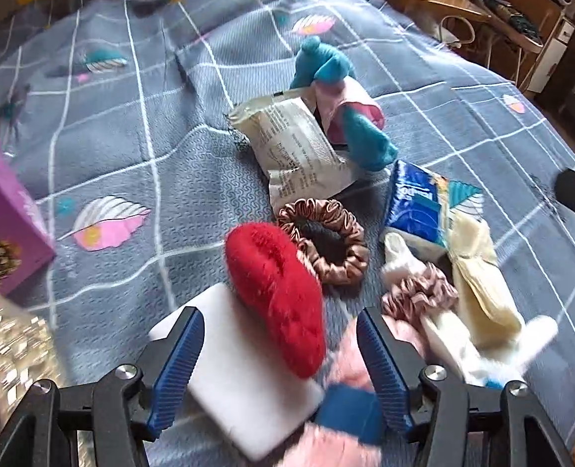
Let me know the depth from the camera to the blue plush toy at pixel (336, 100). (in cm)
About 23.1 centimeters from the camera.

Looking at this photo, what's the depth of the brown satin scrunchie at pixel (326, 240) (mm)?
It's 229 millimeters away.

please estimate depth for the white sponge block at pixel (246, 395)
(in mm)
Estimated at 152 millimeters.

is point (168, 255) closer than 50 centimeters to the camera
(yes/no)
Yes.

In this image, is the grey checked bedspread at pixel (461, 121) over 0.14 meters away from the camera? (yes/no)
Yes.

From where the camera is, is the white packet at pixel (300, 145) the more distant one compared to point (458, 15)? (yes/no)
No.

